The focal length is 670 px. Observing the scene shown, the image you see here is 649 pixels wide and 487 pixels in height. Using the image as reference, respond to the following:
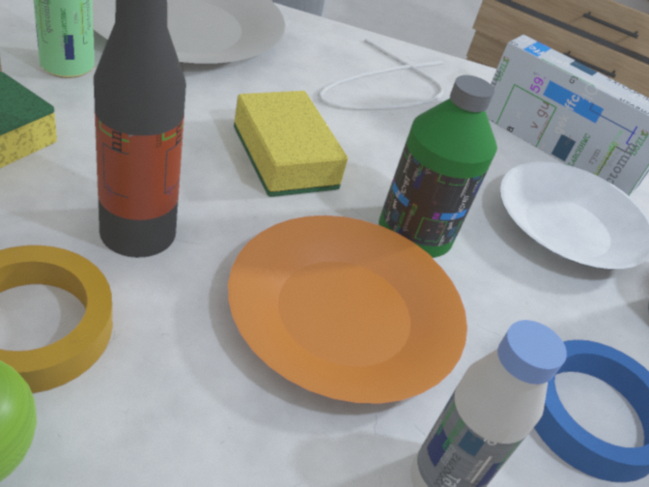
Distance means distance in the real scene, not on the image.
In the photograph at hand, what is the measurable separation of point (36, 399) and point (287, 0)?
6.061 ft

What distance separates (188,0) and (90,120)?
0.279 metres

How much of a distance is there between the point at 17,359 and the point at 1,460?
3.09 inches

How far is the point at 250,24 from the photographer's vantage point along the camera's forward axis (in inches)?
31.67

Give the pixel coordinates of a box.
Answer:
(578, 114)

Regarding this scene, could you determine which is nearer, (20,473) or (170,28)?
(20,473)

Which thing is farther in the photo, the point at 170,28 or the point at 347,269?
the point at 170,28

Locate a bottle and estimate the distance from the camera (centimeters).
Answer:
(441,168), 51.6 centimeters

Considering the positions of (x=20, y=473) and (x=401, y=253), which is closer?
(x=20, y=473)

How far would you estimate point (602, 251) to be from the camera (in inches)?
24.80

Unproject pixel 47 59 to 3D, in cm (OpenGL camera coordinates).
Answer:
(-27.0, 18.0, -64.8)

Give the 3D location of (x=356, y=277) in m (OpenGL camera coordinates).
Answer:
(0.026, -0.027, -0.541)

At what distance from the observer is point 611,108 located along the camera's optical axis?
0.675 meters

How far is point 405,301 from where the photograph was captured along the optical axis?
53.3 cm

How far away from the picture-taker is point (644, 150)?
0.672m

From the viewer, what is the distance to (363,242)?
0.560m

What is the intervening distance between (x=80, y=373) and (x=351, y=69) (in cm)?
49.9

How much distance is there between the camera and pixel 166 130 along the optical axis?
44.4 centimetres

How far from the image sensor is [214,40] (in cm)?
76.9

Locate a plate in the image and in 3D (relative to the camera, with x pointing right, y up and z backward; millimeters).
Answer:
(211, 27), at (-134, 254, -789)
